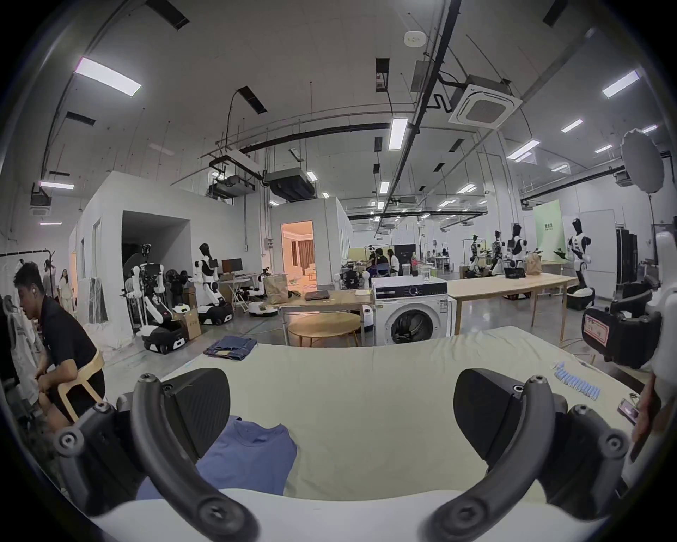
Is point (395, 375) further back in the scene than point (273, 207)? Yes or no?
No.
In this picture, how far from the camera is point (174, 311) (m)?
About 2.38 m.
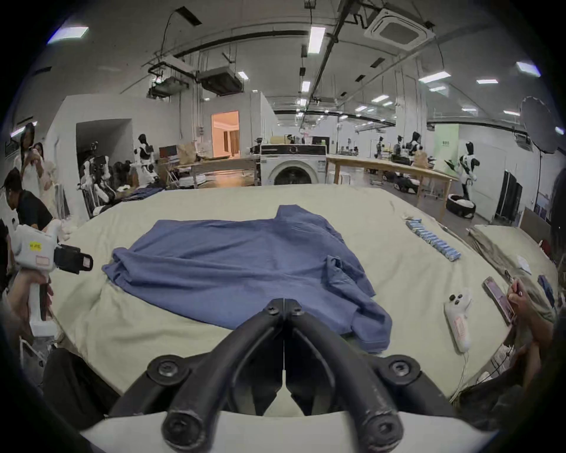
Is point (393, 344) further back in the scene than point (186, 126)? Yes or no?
No.
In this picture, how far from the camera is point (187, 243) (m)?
About 0.40 m.
